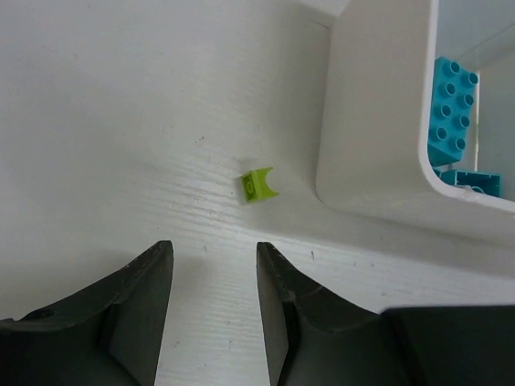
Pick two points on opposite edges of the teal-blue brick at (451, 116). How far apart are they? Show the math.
True size ≈ 6.8 cm
Opposite edges: (447, 164), (457, 62)
Apparent size = √((457 - 447)² + (164 - 62)²) = 102 px
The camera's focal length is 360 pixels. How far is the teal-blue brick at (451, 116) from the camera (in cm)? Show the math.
Depth = focal length × true size / apparent size = 360 × 6.8 / 102 = 24.0 cm
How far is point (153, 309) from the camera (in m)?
0.11
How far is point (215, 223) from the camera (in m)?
0.19
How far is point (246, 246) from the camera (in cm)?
19.9
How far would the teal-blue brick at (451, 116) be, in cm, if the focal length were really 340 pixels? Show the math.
Depth = focal length × true size / apparent size = 340 × 6.8 / 102 = 22.7 cm
